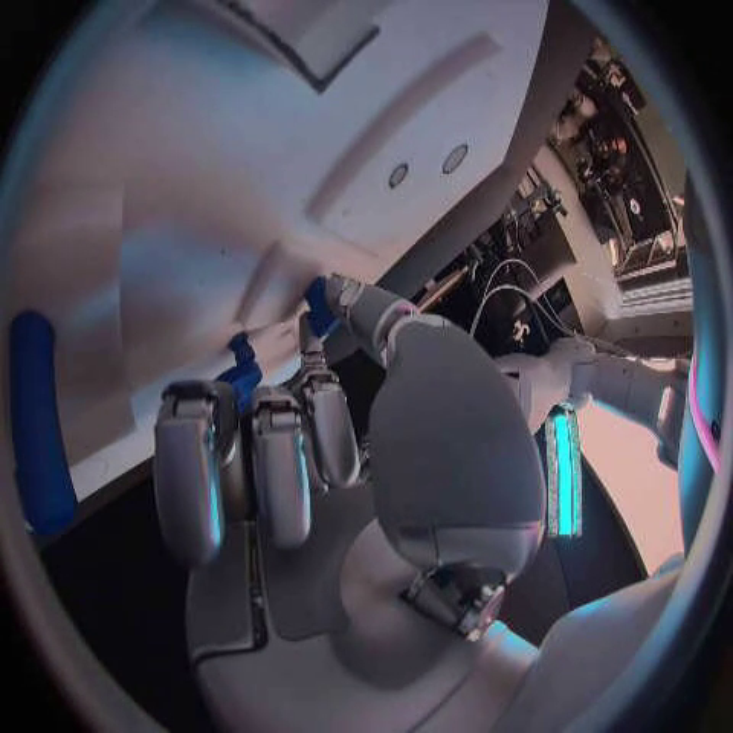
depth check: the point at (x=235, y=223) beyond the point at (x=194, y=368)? nope
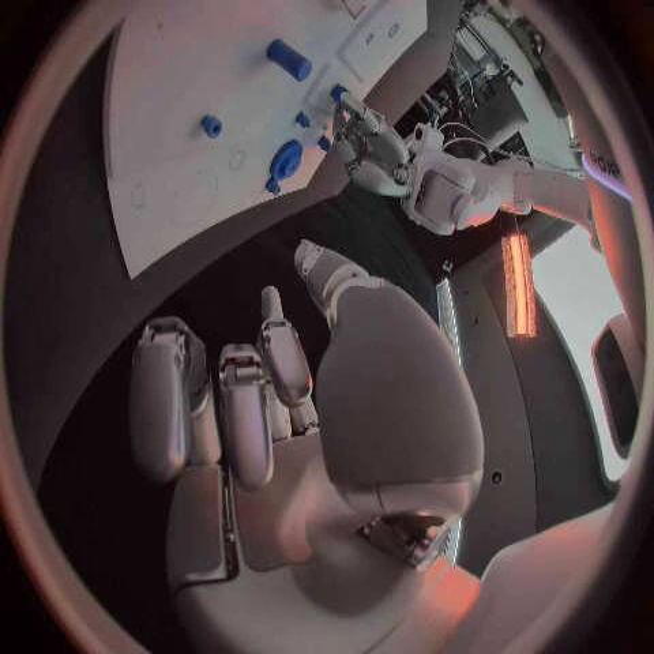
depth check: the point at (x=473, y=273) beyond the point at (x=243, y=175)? yep
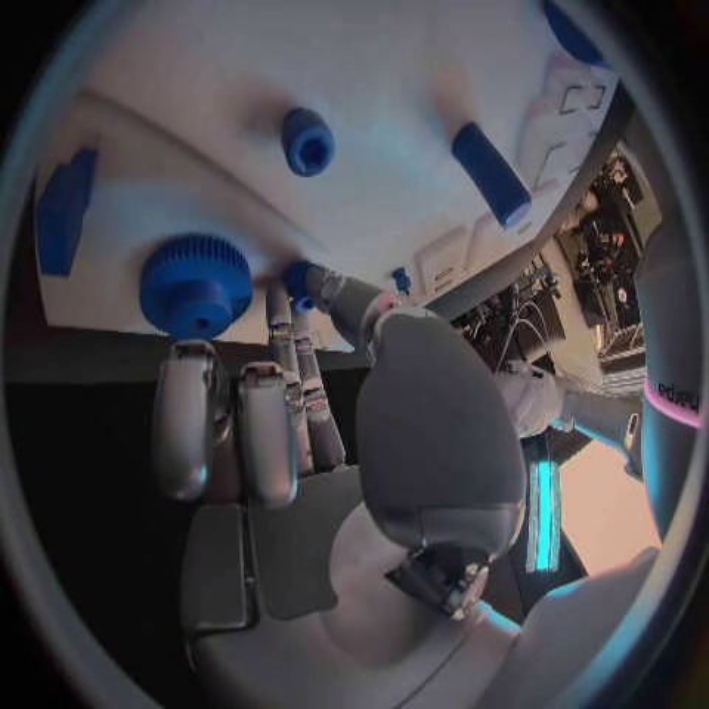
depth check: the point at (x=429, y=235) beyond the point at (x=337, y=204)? yep
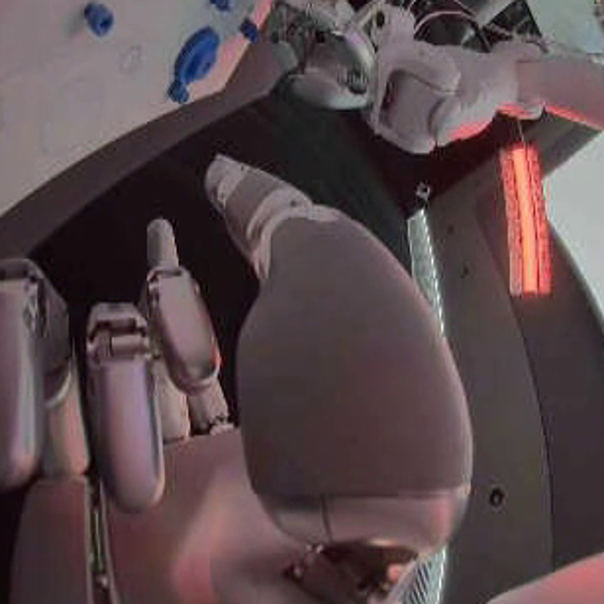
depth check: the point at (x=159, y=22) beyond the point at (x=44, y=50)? yep
